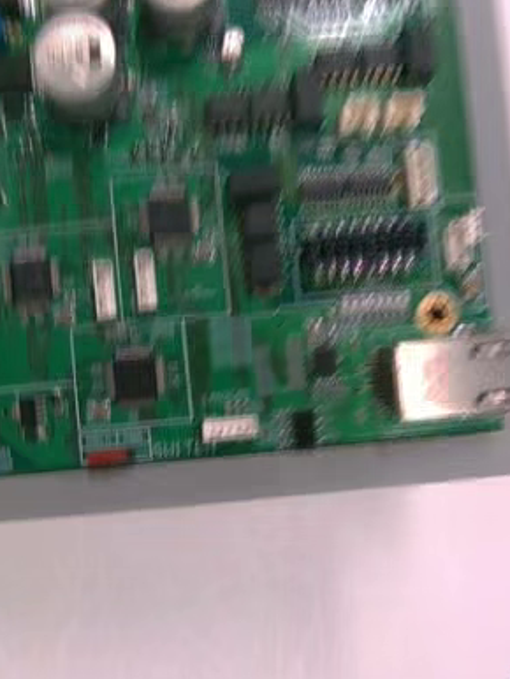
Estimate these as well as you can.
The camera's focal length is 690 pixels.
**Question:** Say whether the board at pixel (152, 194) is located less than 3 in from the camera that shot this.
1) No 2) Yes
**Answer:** 1)

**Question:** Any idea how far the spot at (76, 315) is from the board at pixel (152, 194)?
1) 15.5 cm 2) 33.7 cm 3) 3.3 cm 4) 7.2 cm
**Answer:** 3)

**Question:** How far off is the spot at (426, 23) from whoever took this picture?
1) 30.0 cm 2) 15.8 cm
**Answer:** 2)

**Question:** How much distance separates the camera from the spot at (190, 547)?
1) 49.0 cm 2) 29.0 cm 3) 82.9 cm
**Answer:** 2)

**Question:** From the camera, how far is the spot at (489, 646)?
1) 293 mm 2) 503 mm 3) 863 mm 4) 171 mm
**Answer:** 1)

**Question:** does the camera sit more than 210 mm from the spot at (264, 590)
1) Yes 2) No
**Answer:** 1)

